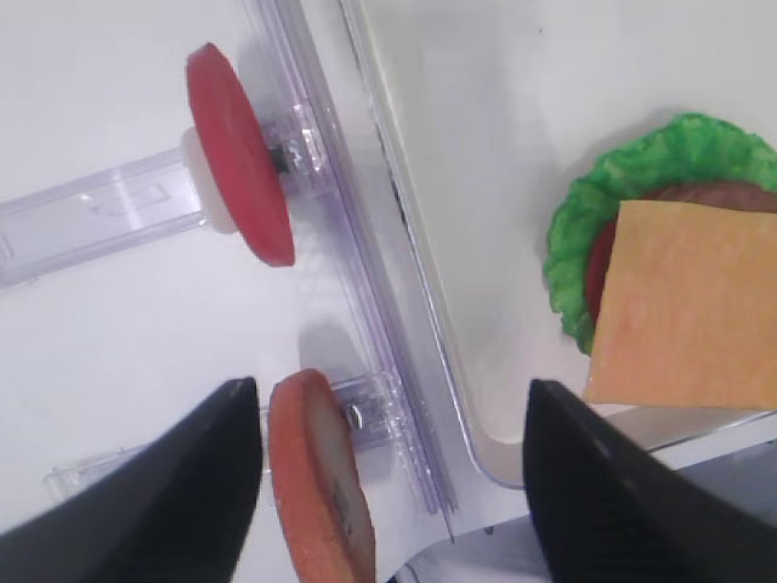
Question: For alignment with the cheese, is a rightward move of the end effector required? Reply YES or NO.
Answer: YES

